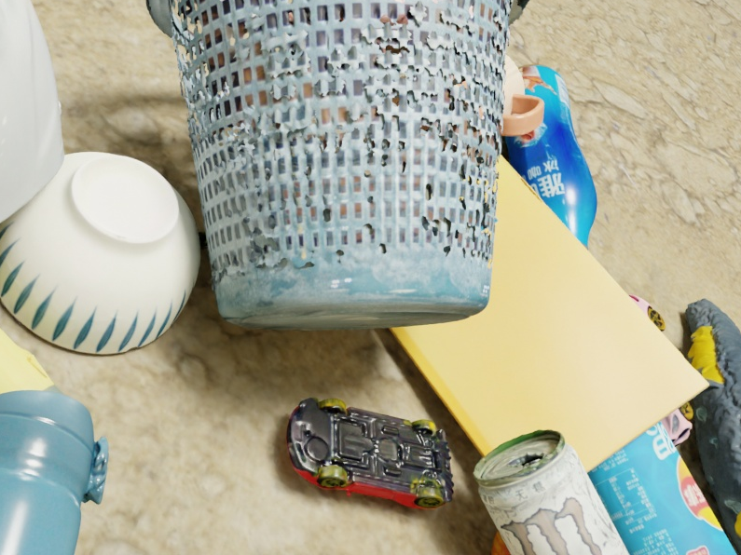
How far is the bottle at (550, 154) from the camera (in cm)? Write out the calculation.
Edge pixels: (533, 65), (584, 245)
Physical size ~ 15.7 cm
Size in the image = sqrt((584 - 533)**2 + (245 - 65)**2) = 187 px
Focal length ~ 860 px
Depth = focal length * physical size / size in the image = 860 * 15.7 / 187 = 72.2 cm
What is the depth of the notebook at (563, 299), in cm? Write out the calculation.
Edge pixels: (498, 159), (705, 388)
Physical size ~ 20.2 cm
Size in the image = sqrt((705 - 498)**2 + (388 - 159)**2) = 309 px
Depth = focal length * physical size / size in the image = 860 * 20.2 / 309 = 56.2 cm
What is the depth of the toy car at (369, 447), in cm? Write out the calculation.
Edge pixels: (285, 435), (451, 472)
Physical size ~ 9.7 cm
Size in the image = sqrt((451 - 285)**2 + (472 - 435)**2) = 170 px
Depth = focal length * physical size / size in the image = 860 * 9.7 / 170 = 49.1 cm
